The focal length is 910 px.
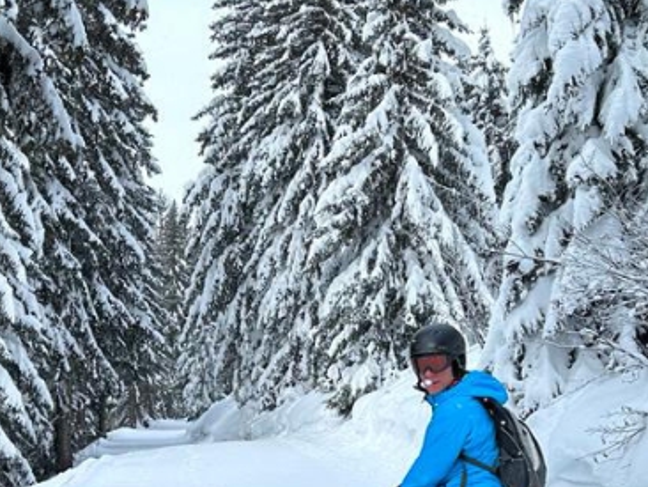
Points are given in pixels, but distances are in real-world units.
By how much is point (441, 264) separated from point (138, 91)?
12.8 metres

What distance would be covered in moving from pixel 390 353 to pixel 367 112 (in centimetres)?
521

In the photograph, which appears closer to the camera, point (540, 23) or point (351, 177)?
point (540, 23)

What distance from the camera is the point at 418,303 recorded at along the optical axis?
1868 centimetres

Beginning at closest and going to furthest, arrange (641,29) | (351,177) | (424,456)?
(424,456)
(641,29)
(351,177)

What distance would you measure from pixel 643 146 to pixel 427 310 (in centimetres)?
693

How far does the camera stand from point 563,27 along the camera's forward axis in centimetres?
1225

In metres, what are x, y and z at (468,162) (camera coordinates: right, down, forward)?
(3.02, -1.70, 19.72)

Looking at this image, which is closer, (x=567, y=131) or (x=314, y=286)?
(x=567, y=131)

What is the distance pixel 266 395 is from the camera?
83.4ft

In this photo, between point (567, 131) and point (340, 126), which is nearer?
point (567, 131)

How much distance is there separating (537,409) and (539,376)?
73 centimetres

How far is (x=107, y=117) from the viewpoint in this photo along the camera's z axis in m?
23.6

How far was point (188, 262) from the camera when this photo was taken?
104ft

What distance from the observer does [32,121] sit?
8.21 m

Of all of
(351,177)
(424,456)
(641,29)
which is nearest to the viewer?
(424,456)

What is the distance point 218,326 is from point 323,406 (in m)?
8.56

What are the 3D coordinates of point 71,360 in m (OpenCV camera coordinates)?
(-6.32, 2.93, 22.10)

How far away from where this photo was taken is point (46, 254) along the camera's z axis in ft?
68.3

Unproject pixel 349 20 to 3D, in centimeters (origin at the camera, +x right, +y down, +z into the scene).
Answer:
(62, -583, 2428)

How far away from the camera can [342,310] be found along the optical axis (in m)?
19.9

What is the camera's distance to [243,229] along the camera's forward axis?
92.4 ft

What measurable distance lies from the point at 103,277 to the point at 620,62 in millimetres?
16303
